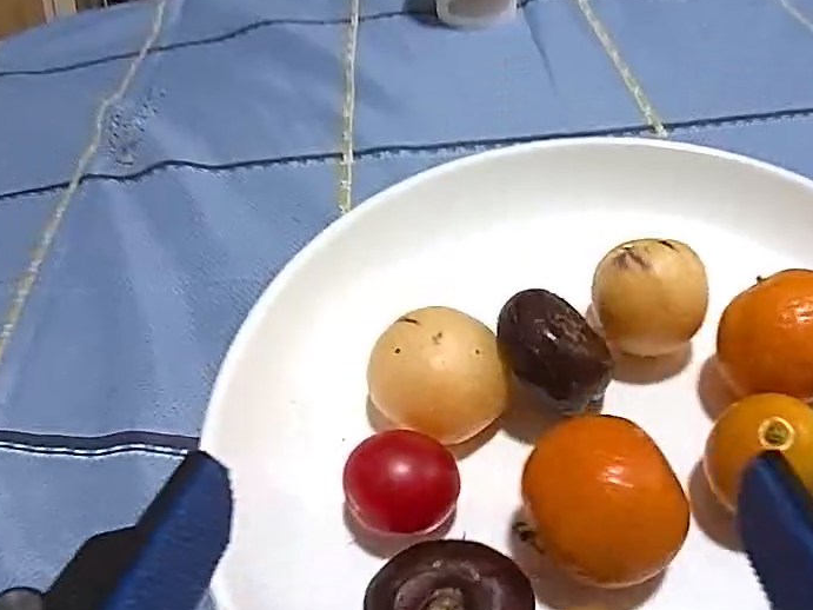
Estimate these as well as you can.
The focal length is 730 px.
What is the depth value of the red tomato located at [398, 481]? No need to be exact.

18 cm

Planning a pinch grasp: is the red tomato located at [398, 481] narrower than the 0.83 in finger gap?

No

